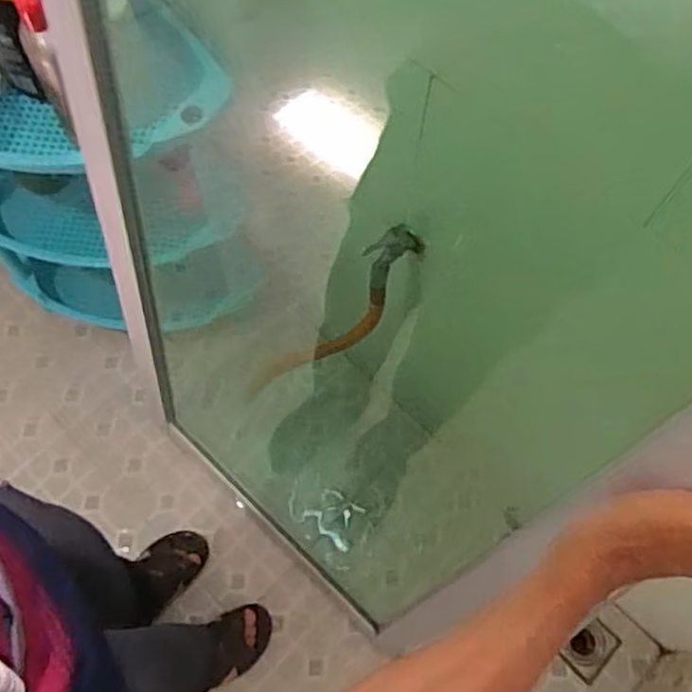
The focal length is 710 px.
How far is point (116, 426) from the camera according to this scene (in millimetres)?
1421

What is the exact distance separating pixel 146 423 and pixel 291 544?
0.373 metres

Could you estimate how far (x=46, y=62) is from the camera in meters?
0.786

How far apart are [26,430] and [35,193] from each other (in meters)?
0.506

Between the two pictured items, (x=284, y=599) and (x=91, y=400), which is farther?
(x=91, y=400)

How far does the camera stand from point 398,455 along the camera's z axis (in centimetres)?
142.4

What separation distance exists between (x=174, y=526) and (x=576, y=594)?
1.069 meters

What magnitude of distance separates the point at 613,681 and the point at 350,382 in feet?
2.294

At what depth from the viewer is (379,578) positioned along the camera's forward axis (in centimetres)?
139.0

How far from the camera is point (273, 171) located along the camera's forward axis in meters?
1.920

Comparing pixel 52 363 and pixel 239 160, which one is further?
pixel 239 160

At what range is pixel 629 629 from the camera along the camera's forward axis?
1.320m

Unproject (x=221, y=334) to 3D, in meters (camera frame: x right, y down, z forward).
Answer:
(-0.264, -0.025, 1.495)

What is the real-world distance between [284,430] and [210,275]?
1.347ft

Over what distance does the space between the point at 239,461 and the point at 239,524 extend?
0.415ft

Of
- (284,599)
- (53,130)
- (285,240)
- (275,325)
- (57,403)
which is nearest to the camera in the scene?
(53,130)

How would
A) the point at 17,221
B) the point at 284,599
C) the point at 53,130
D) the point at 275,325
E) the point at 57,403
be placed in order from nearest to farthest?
the point at 53,130
the point at 17,221
the point at 284,599
the point at 57,403
the point at 275,325

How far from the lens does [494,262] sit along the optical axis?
1.031 meters

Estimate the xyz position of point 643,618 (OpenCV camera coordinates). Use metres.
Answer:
(0.531, 0.486, 1.327)

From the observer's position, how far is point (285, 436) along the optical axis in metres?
1.438

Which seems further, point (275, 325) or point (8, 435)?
point (275, 325)

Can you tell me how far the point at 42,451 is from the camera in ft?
4.596

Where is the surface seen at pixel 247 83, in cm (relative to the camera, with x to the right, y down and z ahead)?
(-23.3, -61.8, 164.1)
